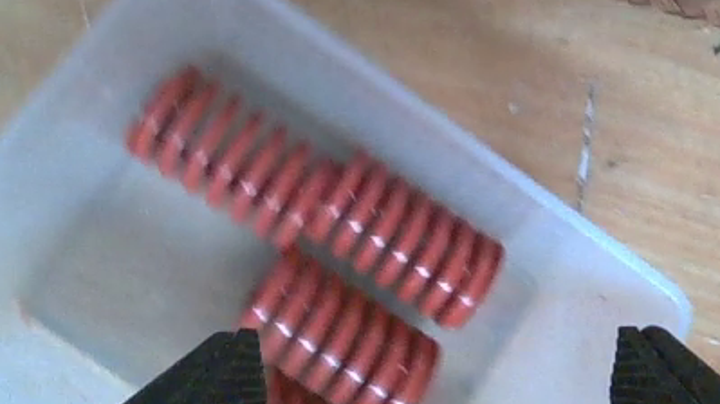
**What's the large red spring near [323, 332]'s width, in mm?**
27 millimeters

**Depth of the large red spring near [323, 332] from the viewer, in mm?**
183 millimeters

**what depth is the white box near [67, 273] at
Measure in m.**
0.199 meters

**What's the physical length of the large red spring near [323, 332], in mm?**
52 millimeters

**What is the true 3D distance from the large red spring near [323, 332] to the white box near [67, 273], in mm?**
78 millimeters

